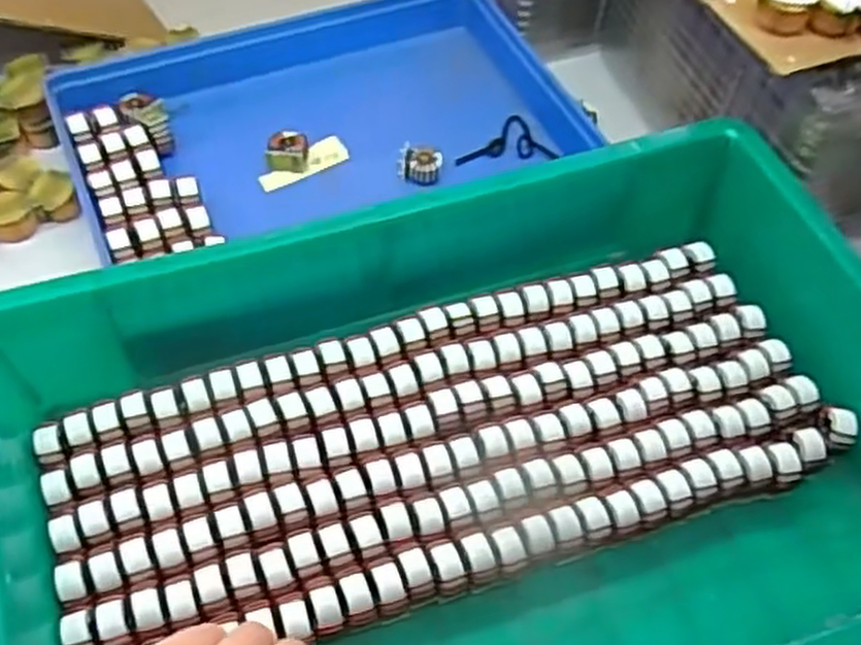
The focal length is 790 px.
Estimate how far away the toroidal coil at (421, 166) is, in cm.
51.6
